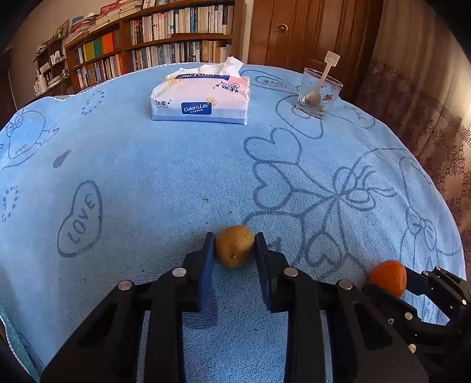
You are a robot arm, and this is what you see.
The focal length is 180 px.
Operator: To photograph it on a seamless paper sweep, which of the small brown fruit at 234,244 or the tissue box at 195,96 would need the shorter sheet?
A: the tissue box B: the small brown fruit
Robot: B: the small brown fruit
Operator: Claim one: the tissue box at 195,96 is longer than the small brown fruit at 234,244. Claim two: the tissue box at 195,96 is shorter than the small brown fruit at 234,244. Which one can be rejected, claim two or claim one?
A: claim one B: claim two
Robot: B: claim two
